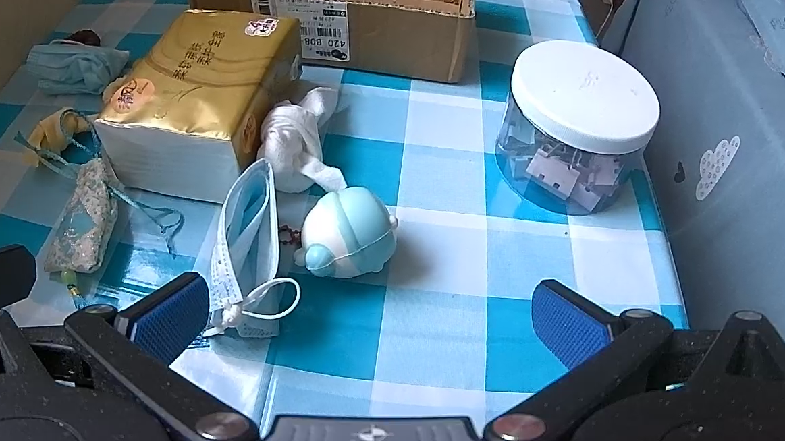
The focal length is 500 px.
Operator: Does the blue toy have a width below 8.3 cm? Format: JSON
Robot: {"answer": true}
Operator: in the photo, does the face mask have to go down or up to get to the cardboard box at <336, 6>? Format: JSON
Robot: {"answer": "up"}
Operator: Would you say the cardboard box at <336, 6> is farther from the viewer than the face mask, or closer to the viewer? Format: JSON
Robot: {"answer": "farther"}
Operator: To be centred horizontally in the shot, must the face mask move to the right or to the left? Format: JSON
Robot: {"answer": "right"}
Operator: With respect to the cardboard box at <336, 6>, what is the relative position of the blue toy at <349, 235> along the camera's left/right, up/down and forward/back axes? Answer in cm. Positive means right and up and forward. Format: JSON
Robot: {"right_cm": 1.7, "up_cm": -15.3, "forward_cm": -11.1}
